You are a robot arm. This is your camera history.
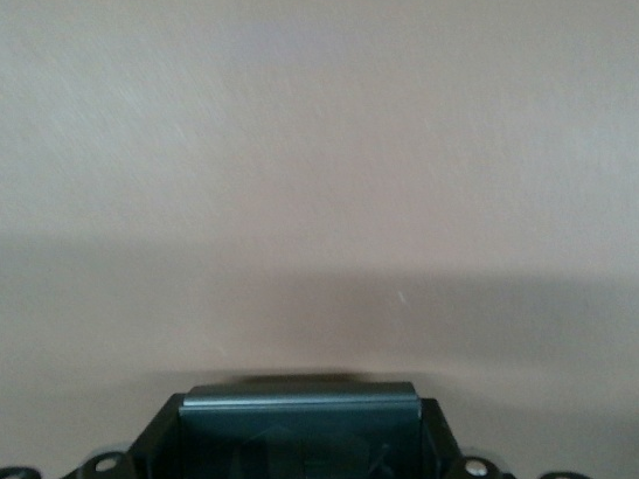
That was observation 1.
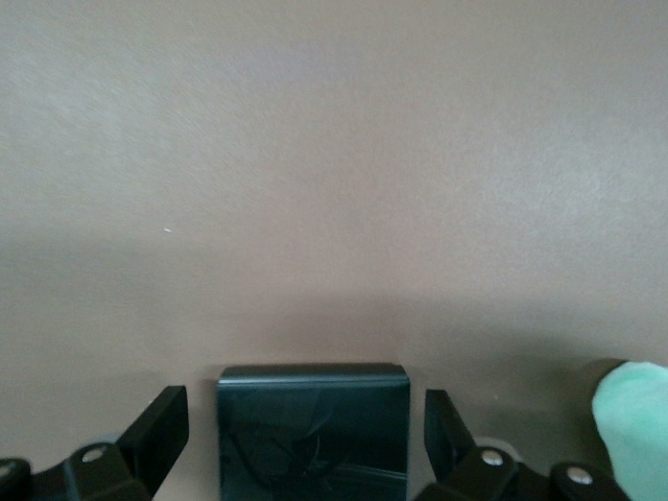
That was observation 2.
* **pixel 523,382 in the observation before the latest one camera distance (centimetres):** 16.4
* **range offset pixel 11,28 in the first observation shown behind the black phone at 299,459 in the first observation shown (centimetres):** 2.2
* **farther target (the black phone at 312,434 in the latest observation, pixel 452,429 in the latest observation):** black phone at 312,434 in the latest observation
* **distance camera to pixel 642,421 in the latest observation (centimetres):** 14.4
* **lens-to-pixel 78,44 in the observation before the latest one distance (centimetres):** 15.7
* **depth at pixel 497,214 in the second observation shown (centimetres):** 16.3
